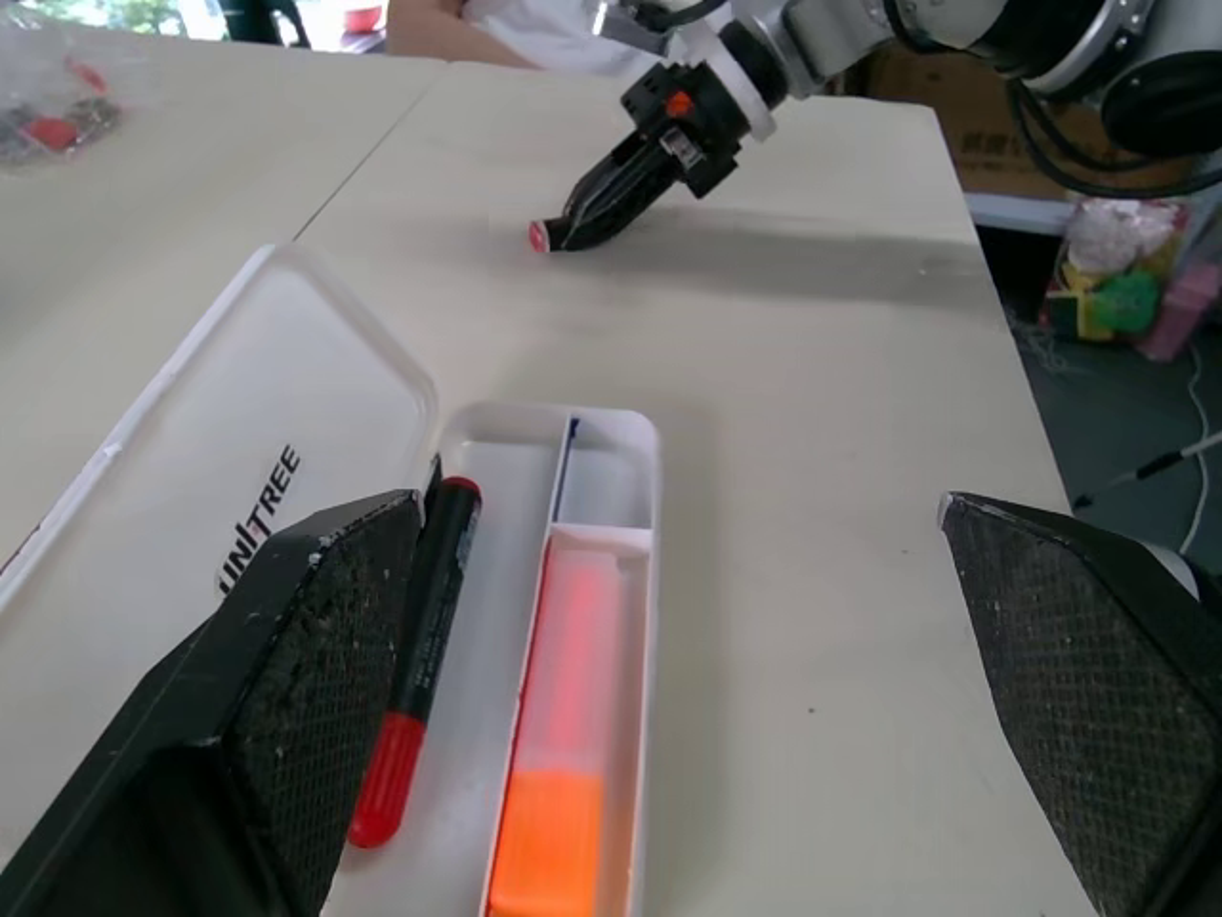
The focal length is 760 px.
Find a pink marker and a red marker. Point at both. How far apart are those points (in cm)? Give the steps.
Pink marker: at (566, 763), depth: about 20.7 cm
Red marker: at (411, 669), depth: about 22.4 cm
Difference across the image: about 5.1 cm
Depth difference = 22.4 - 20.7 = 1.7 cm
Total distance = sqrt(difference across the image^2 + depth difference^2) = sqrt(5.1^2 + 1.7^2) = 5.4 cm
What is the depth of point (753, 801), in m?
0.216
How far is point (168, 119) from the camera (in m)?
0.532
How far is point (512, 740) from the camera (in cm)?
21.1
